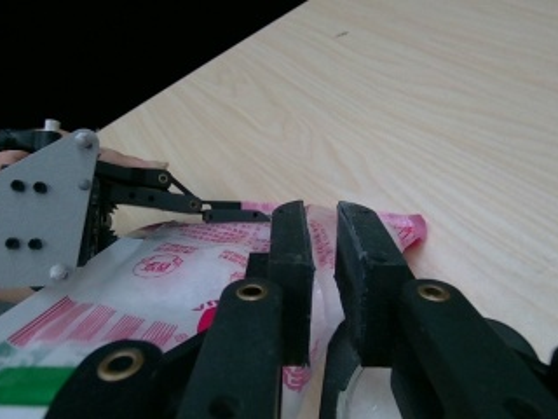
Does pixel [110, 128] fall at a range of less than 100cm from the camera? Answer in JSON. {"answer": true}
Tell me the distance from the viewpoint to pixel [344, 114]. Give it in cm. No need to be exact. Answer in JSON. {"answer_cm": 35}
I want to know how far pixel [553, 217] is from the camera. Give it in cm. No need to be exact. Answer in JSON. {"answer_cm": 24}
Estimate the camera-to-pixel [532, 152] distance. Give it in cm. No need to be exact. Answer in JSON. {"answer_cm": 27}
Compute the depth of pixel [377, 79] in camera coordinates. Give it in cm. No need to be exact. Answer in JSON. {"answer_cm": 37}
